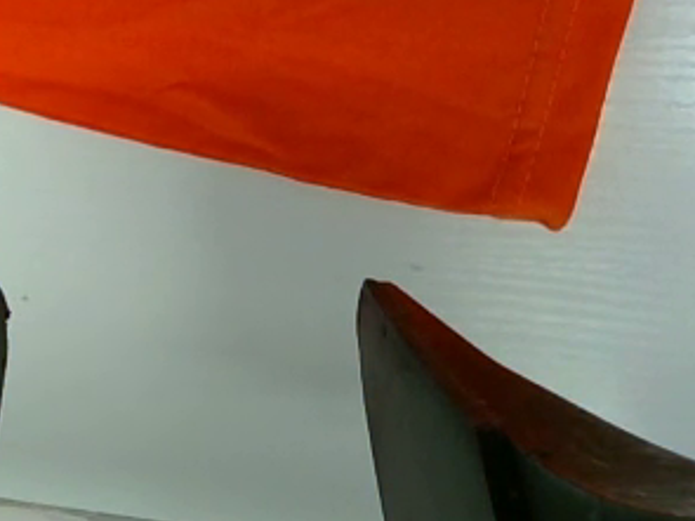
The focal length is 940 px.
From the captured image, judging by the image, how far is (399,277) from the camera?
0.26 metres

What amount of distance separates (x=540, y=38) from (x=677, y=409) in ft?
0.37

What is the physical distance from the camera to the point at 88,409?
304 mm

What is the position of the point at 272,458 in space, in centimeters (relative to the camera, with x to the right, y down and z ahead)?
(-2.5, 6.3, 30.1)

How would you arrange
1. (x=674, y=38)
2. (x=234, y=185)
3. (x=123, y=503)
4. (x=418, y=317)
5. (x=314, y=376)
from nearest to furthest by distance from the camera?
(x=418, y=317) → (x=674, y=38) → (x=234, y=185) → (x=314, y=376) → (x=123, y=503)

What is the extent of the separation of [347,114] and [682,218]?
8.3cm

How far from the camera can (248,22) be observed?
0.714 feet

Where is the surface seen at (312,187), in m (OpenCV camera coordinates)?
(-0.010, -0.019, 0.244)

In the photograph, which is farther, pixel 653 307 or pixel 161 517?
pixel 161 517

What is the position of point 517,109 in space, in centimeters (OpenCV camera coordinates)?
(3.8, -3.5, 22.0)

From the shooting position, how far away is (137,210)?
0.26 meters

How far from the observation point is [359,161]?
0.23 metres

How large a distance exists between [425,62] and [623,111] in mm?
46

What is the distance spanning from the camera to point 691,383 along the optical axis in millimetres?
259

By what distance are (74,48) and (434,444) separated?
0.16m

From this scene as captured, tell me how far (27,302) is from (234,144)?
95 millimetres

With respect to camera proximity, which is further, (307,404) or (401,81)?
(307,404)

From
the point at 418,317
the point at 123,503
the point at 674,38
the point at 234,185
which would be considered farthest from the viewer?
the point at 123,503

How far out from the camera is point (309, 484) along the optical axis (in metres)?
0.30

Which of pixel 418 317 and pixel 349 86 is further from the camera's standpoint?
pixel 349 86

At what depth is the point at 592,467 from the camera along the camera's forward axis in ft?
0.27

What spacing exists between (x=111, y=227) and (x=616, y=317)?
0.14 m

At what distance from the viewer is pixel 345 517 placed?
31.1 centimetres
